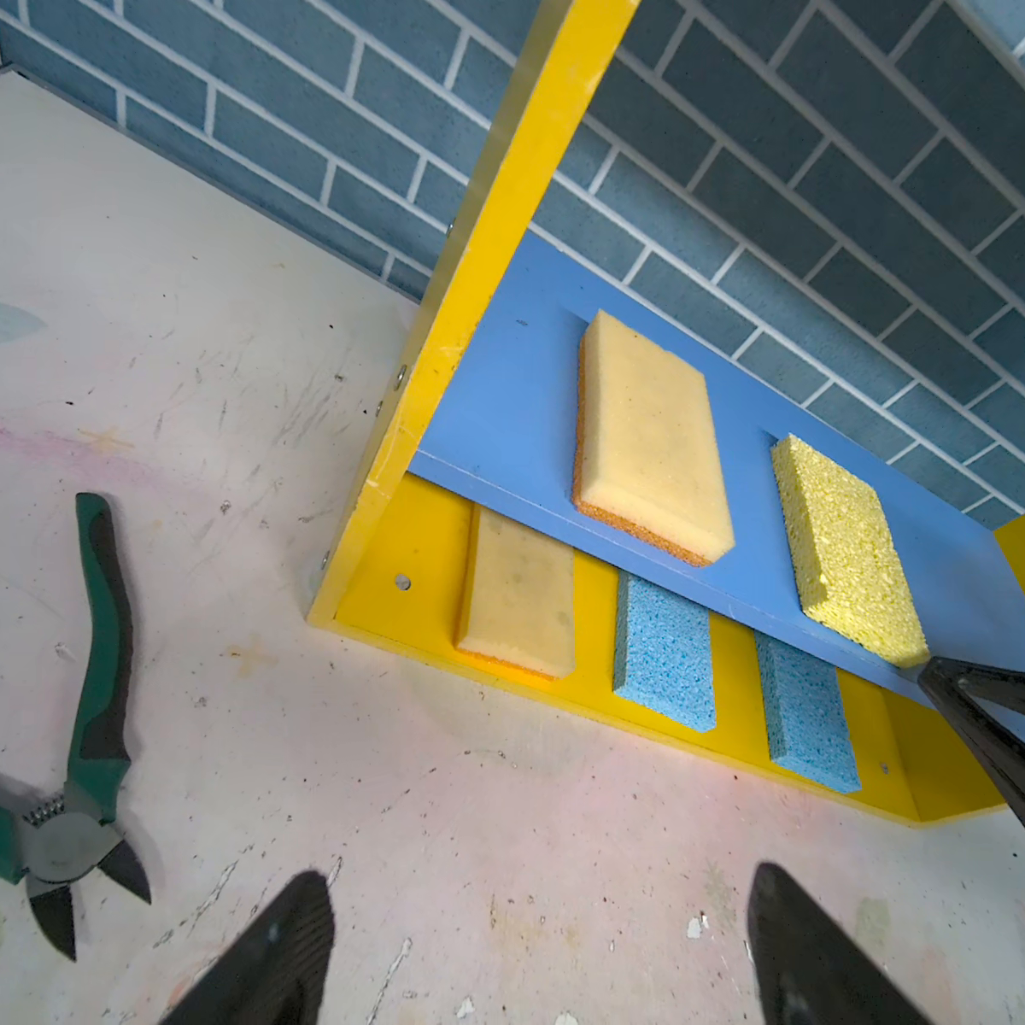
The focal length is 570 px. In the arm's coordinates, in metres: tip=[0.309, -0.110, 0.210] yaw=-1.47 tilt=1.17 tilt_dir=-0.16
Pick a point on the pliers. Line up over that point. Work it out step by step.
Pliers: at (46, 845)
Spot straight below the gripper: (274, 969)
Offset right in the picture ≈ -0.089 m
Offset up in the picture ≈ 0.033 m
Picture right, in the arm's axes = (cos(yaw), sin(yaw)) = (cos(-1.47), sin(-1.47)) = (0.101, -0.995)
Picture up, in the arm's axes = (-sin(yaw), cos(yaw)) = (0.995, 0.101)
Move = offset right × picture right + offset up × picture up = -0.089 × (0.101, -0.995) + 0.033 × (0.995, 0.101) = (0.024, 0.092) m
Target = tip + move = (0.309, -0.110) + (0.024, 0.092) = (0.333, -0.018) m
Length of the move = √(0.024² + 0.092²) = 0.095 m
Lined up before the move (within 0.02 m)? 0.095 ≥ 0.02, so no
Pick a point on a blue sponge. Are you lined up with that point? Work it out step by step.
Blue sponge: at (661, 649)
Spot straight below the gripper: (274, 969)
Offset right in the picture ≈ 0.205 m
Offset up in the picture ≈ 0.171 m
Picture right, in the arm's axes = (cos(yaw), sin(yaw)) = (cos(-1.47), sin(-1.47)) = (0.101, -0.995)
Picture up, in the arm's axes = (-sin(yaw), cos(yaw)) = (0.995, 0.101)
Move = offset right × picture right + offset up × picture up = 0.205 × (0.101, -0.995) + 0.171 × (0.995, 0.101) = (0.191, -0.187) m
Target = tip + move = (0.309, -0.110) + (0.191, -0.187) = (0.500, -0.297) m
Length of the move = √(0.191² + (-0.187)²) = 0.267 m
Lined up (within 0.02 m)? 0.267 ≥ 0.02, so no
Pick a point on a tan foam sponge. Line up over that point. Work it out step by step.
Tan foam sponge: at (650, 485)
Spot straight below the gripper: (274, 969)
Offset right in the picture ≈ 0.078 m
Offset up in the picture ≈ 0.147 m
Picture right, in the arm's axes = (cos(yaw), sin(yaw)) = (cos(-1.47), sin(-1.47)) = (0.101, -0.995)
Picture up, in the arm's axes = (-sin(yaw), cos(yaw)) = (0.995, 0.101)
Move = offset right × picture right + offset up × picture up = 0.078 × (0.101, -0.995) + 0.147 × (0.995, 0.101) = (0.154, -0.063) m
Target = tip + move = (0.309, -0.110) + (0.154, -0.063) = (0.463, -0.173) m
Length of the move = √(0.154² + (-0.063)²) = 0.166 m
Lined up before the move (within 0.02 m)? 0.166 ≥ 0.02, so no
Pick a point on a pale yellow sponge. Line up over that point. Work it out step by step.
Pale yellow sponge: at (849, 571)
Spot straight below the gripper: (274, 969)
Offset right in the picture ≈ 0.215 m
Offset up in the picture ≈ 0.155 m
Picture right, in the arm's axes = (cos(yaw), sin(yaw)) = (cos(-1.47), sin(-1.47)) = (0.101, -0.995)
Picture up, in the arm's axes = (-sin(yaw), cos(yaw)) = (0.995, 0.101)
Move = offset right × picture right + offset up × picture up = 0.215 × (0.101, -0.995) + 0.155 × (0.995, 0.101) = (0.176, -0.198) m
Target = tip + move = (0.309, -0.110) + (0.176, -0.198) = (0.485, -0.308) m
Length of the move = √(0.176² + (-0.198)²) = 0.265 m
Lined up before the move (within 0.02 m)? 0.265 ≥ 0.02, so no
